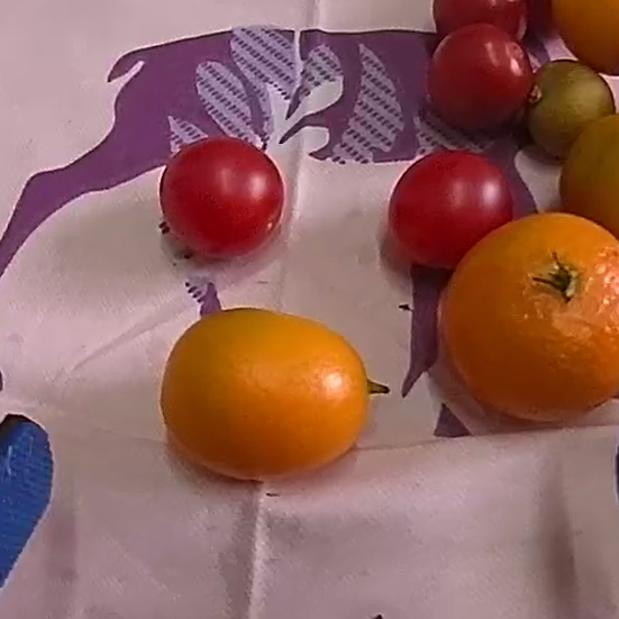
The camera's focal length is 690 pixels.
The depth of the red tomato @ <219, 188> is one hundred fifty-seven millimetres.
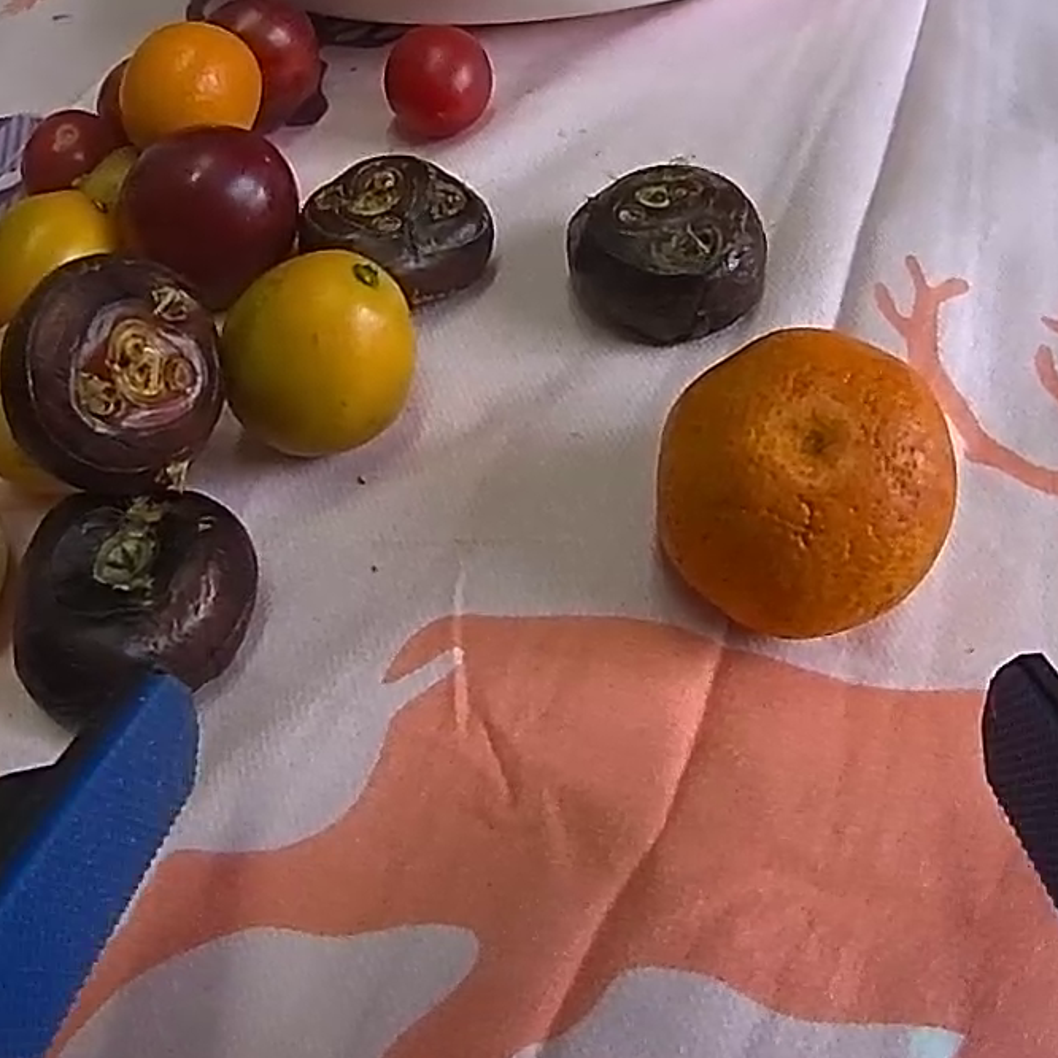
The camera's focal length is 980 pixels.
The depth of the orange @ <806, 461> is one hundred thirty-one millimetres.
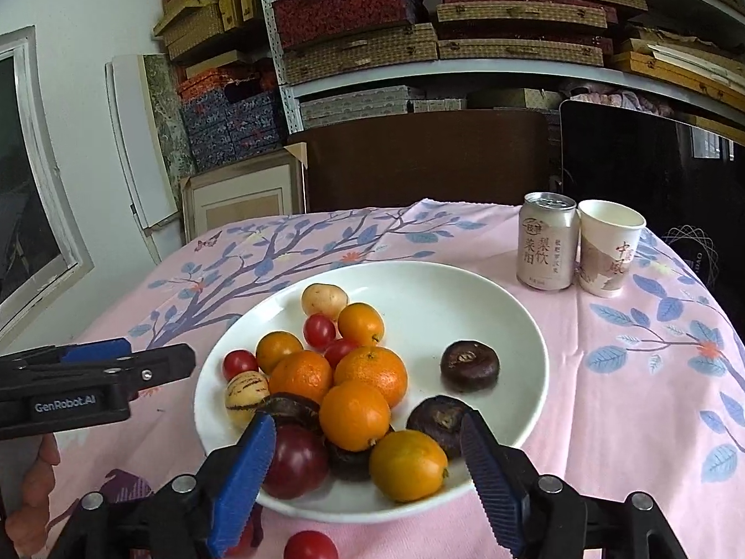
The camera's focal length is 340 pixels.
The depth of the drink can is two hundred seventy-one millimetres.
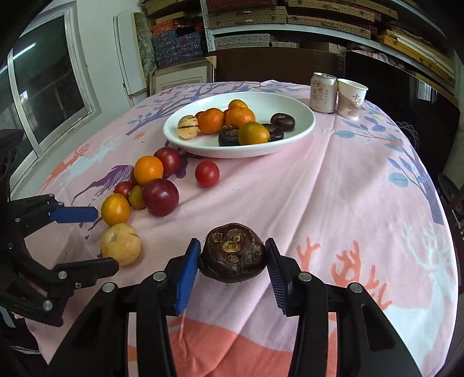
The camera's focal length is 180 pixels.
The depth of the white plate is three hundred forty millimetres.
